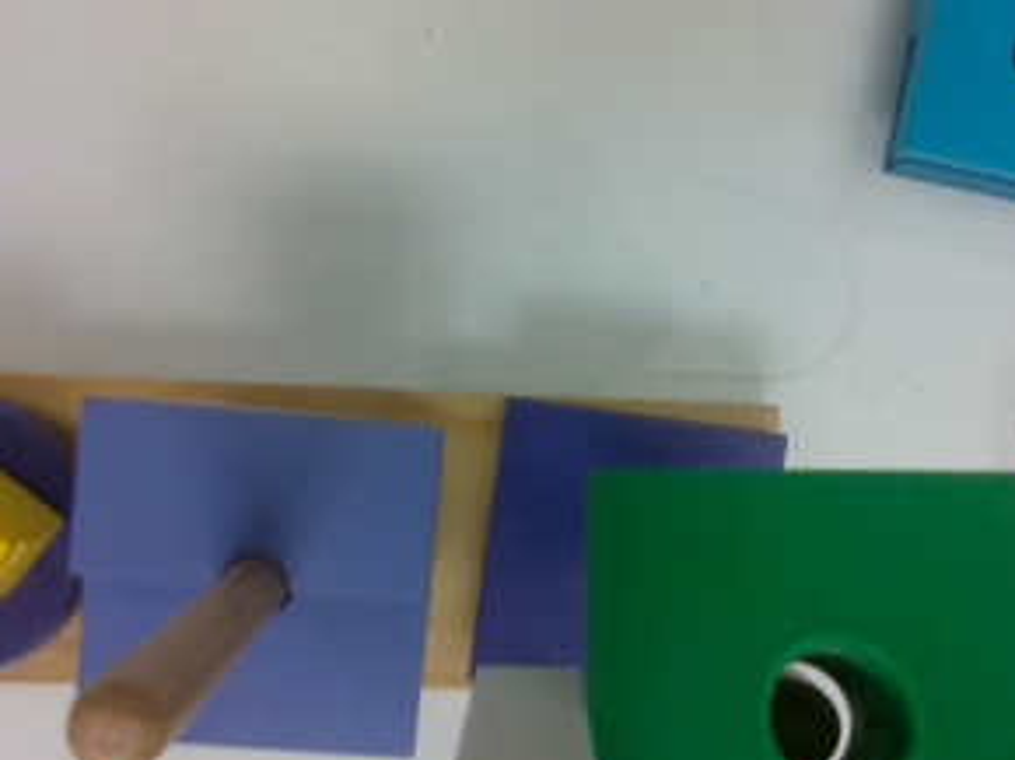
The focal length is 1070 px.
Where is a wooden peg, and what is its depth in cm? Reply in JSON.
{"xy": [131, 712], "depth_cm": 14.3}
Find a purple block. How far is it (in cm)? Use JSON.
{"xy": [554, 446], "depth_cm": 29.1}
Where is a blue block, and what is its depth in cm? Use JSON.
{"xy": [1009, 113], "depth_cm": 31.2}
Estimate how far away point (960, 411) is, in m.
0.340
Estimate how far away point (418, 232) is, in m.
0.324
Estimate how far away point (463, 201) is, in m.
0.325
